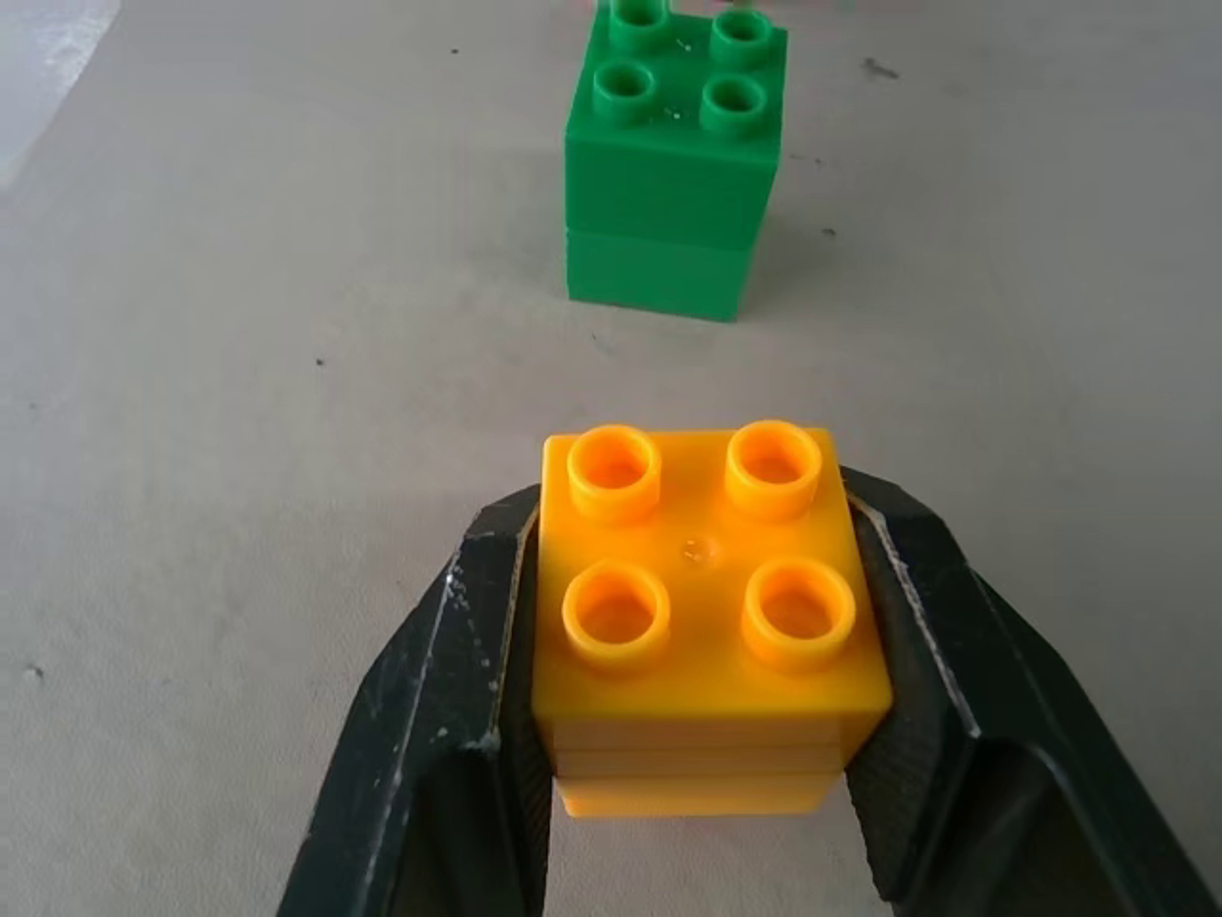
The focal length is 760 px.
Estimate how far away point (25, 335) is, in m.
0.136
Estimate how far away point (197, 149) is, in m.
0.157
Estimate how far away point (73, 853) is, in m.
0.099
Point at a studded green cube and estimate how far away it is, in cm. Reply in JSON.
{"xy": [673, 138], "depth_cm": 11.0}
